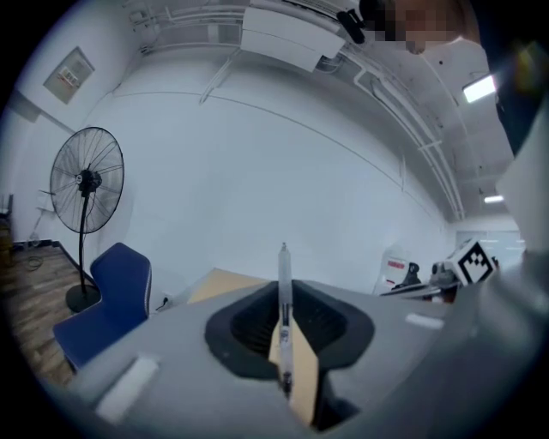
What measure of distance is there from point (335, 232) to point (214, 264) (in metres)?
1.014

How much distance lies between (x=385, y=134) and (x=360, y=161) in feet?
3.387

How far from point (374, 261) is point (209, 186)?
1.748m

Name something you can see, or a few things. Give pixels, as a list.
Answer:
- marker (283, 286)

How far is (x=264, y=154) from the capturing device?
3.185 feet

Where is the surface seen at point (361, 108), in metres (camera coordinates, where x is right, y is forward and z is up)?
(1.208, 1.367, 1.621)

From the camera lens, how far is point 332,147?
113.8 centimetres

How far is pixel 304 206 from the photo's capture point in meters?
1.026

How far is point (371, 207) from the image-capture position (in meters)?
1.216

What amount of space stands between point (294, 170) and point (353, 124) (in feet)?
3.709

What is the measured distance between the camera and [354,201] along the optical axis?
45.72 inches

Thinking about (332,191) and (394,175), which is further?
(394,175)

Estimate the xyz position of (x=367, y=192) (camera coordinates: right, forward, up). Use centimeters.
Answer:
(94.0, 121.6, 27.3)

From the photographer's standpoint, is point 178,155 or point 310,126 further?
point 310,126

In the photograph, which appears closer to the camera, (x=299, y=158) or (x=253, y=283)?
(x=253, y=283)

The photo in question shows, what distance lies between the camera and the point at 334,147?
1.147 m

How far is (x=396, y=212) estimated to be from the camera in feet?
4.425

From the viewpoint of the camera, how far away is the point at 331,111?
1193 millimetres
